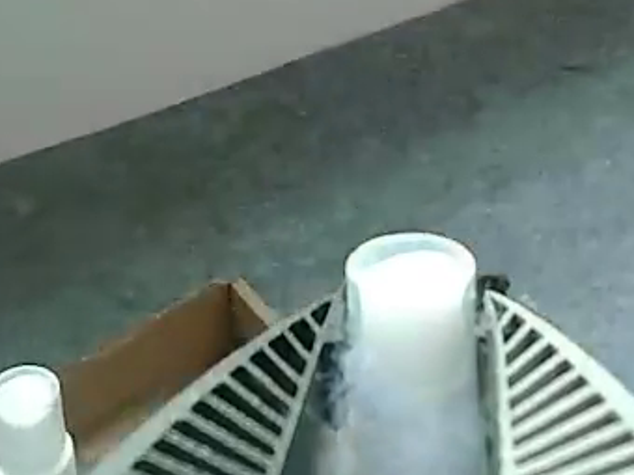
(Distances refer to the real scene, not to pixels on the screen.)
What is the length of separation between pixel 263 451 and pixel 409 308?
0.03m

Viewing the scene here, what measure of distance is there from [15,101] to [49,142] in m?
0.04

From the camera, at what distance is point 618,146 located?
1.570 ft

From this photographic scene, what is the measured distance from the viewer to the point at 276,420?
0.11 m

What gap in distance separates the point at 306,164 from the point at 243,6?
10.1 cm

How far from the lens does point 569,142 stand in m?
0.48

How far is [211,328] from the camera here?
0.39 meters

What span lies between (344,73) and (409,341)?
0.42m

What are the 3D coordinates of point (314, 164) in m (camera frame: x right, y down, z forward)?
(-0.002, -0.041, 0.476)

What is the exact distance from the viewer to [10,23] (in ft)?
1.40

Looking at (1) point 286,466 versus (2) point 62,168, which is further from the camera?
(2) point 62,168

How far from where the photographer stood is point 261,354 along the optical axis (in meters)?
0.12

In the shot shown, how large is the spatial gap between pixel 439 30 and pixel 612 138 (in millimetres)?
143

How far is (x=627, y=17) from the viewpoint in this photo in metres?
0.56

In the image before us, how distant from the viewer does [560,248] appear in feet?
1.41

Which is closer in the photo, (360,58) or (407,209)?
(407,209)

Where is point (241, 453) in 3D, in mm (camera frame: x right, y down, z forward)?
(-9, 25, 101)

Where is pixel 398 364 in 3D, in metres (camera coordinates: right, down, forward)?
(0.012, 0.019, 0.125)

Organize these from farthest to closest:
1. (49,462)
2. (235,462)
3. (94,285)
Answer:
(94,285)
(49,462)
(235,462)

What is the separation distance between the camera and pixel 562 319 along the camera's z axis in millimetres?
401

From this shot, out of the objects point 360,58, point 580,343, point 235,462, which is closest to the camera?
point 235,462

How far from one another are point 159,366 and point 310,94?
0.685 ft

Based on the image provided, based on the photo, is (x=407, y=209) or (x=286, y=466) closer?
(x=286, y=466)
